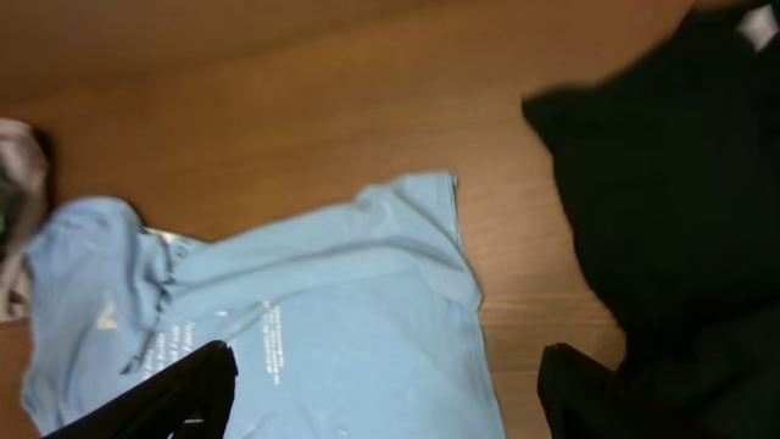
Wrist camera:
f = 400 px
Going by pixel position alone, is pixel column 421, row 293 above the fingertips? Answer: yes
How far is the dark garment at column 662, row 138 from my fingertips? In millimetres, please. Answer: approx. 430 millimetres
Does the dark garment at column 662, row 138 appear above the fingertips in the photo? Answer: yes
